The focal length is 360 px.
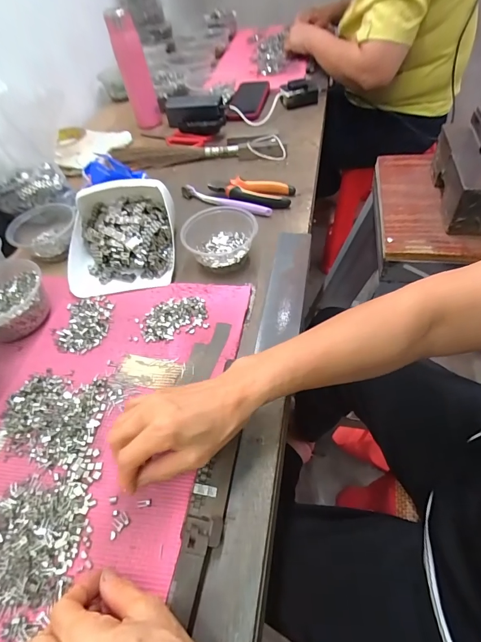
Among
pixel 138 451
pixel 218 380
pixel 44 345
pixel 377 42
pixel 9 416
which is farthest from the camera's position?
pixel 377 42

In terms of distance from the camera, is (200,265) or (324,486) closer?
(200,265)

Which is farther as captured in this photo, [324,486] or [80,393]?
[324,486]

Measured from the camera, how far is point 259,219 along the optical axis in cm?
58.9

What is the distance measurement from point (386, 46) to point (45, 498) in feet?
3.552

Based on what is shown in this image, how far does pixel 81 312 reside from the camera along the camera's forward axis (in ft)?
1.563

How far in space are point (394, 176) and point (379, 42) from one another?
15.32 inches

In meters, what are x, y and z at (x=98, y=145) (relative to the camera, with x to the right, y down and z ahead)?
(-0.322, -0.397, 0.807)

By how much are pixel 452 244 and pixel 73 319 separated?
0.565 m

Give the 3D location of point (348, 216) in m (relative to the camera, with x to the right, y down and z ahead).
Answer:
(0.375, -0.365, 1.241)

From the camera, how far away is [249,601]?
282 mm

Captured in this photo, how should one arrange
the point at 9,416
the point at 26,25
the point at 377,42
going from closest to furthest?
1. the point at 9,416
2. the point at 377,42
3. the point at 26,25

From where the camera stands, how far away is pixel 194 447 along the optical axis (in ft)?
0.950

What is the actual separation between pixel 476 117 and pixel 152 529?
76.4 cm

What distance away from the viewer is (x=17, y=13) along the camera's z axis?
0.918m

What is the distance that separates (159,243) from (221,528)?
378mm

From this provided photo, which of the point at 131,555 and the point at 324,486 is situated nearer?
the point at 131,555

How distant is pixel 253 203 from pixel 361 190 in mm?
741

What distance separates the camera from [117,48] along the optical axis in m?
0.763

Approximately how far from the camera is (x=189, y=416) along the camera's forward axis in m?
0.284

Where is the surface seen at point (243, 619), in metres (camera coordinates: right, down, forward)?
(0.002, 0.232, 0.277)

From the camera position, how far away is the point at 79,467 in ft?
1.145

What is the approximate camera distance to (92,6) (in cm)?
85.2
